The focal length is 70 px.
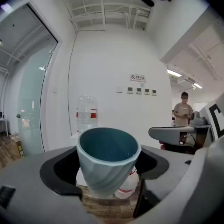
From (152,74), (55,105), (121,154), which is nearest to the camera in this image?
(121,154)

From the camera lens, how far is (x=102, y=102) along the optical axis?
0.940 metres

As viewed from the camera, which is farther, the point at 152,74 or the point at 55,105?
the point at 152,74

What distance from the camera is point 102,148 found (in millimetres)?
100

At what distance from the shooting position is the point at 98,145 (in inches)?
3.86

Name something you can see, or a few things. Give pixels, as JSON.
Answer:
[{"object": "person", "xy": [183, 112]}, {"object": "clear bottle", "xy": [86, 113]}, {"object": "cup", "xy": [106, 159]}]

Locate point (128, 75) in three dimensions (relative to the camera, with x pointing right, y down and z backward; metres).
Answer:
(0.267, -0.580, -0.963)

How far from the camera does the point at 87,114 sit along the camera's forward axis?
0.690m

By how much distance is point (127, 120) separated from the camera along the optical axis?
0.958 meters

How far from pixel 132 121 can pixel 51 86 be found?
135.2cm

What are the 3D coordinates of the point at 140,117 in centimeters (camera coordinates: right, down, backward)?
(43.8, 8.3, -97.1)

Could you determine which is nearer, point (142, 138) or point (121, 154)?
point (121, 154)

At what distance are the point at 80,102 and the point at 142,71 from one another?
109.2 centimetres

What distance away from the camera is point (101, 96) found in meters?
0.940

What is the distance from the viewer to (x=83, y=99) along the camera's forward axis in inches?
27.38

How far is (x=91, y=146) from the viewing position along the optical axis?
0.092 m

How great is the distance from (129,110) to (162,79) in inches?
34.78

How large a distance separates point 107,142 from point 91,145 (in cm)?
2.7
